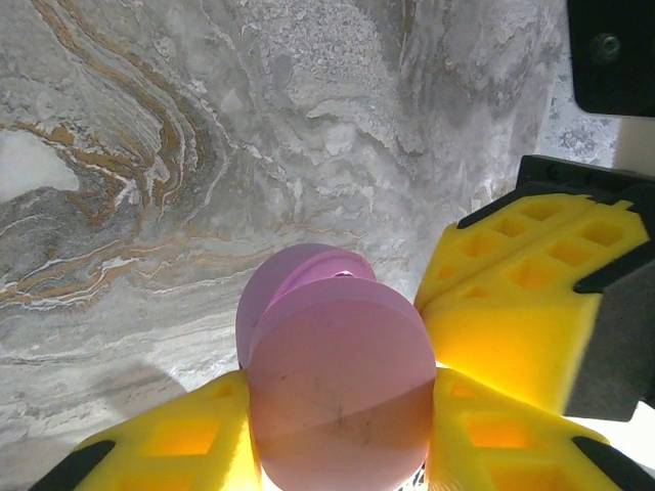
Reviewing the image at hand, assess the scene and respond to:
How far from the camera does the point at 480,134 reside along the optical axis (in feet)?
1.152

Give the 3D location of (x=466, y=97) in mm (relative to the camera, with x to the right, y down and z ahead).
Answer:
(103, -114, 307)

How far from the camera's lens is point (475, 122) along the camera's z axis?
0.335 meters

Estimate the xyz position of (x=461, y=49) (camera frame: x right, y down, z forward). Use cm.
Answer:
(9.0, -13.8, 28.0)

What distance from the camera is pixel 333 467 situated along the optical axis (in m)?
0.081

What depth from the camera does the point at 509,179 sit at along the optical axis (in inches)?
18.00

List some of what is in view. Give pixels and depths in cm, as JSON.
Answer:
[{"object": "pink charging case", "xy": [339, 378], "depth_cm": 7.7}]

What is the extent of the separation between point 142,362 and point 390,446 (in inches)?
4.08

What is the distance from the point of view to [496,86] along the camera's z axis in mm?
352

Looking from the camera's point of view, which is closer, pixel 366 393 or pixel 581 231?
pixel 366 393

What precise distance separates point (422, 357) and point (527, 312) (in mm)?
30

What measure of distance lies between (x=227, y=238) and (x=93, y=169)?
57mm

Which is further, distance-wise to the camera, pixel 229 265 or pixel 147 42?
pixel 229 265

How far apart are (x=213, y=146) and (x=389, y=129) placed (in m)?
0.122

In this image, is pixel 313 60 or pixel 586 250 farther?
pixel 313 60

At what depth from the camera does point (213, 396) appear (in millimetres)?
79

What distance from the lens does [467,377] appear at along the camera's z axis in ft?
0.274

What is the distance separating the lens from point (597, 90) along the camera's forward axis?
0.124 metres
